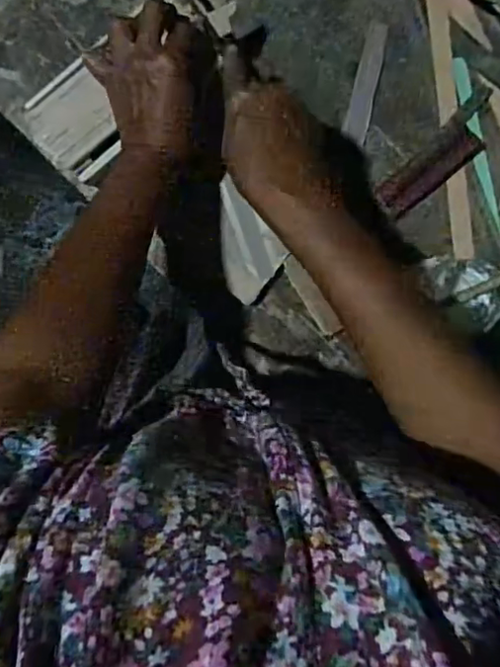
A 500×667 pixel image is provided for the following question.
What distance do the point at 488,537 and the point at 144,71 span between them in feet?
1.175

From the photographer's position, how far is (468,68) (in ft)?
1.719

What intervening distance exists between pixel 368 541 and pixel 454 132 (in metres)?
0.425

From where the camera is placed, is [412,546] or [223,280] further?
[223,280]

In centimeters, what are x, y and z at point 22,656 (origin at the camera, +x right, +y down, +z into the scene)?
(-6.6, 9.2, 17.9)

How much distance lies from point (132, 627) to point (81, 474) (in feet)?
0.216

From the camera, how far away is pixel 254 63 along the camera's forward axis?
49.9cm

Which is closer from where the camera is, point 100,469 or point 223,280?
point 100,469

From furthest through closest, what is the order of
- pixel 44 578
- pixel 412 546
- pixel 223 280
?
pixel 223 280 → pixel 412 546 → pixel 44 578

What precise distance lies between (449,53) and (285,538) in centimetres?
47.5

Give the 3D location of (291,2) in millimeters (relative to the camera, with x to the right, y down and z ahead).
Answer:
(38, -309, 516)

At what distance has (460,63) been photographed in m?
0.522

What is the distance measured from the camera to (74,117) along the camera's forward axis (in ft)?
1.455

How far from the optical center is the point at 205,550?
0.704 ft

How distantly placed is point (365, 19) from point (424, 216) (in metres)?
0.189

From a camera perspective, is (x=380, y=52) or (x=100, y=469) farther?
(x=380, y=52)

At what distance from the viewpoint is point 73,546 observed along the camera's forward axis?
0.210 metres

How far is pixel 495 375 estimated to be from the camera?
0.577 metres

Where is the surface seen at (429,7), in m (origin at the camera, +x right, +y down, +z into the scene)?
(0.165, -0.302, 0.515)

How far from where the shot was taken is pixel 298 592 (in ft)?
0.706

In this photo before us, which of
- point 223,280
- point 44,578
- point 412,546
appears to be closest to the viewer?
point 44,578

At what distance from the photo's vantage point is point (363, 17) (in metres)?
0.511
